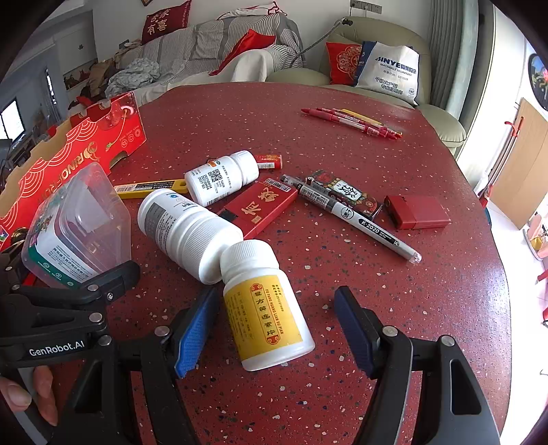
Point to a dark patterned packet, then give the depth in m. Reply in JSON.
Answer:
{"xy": [346, 193], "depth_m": 0.166}

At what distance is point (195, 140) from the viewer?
251 millimetres

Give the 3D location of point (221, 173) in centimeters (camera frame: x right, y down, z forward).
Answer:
(-4.2, -4.7, 15.5)

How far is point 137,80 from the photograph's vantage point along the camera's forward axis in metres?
1.14

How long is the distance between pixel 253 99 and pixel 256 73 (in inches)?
27.11

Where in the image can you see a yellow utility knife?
(151, 187)

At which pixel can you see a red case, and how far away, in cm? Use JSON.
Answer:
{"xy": [416, 212], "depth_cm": 15.5}

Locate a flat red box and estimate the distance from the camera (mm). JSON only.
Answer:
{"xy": [264, 207], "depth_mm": 155}

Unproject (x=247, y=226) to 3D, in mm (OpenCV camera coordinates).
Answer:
(-20, -5, 144)

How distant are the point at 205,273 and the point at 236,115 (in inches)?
11.47

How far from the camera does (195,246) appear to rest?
10.4 centimetres

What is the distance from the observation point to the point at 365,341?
66 mm

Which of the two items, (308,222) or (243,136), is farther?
(243,136)

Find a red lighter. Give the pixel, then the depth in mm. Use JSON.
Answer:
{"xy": [269, 161], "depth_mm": 196}

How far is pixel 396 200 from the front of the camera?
16.3 centimetres

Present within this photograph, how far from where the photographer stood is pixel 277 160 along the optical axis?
197 mm

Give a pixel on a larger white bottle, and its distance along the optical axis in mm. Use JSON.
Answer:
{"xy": [188, 233], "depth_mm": 107}

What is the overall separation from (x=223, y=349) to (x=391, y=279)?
0.387ft

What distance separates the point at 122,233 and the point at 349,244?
0.17 m

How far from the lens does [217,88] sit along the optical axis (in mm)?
451

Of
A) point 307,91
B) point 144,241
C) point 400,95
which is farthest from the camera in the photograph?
point 400,95

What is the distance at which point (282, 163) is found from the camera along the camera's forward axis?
20.5 cm

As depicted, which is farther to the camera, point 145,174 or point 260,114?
point 260,114
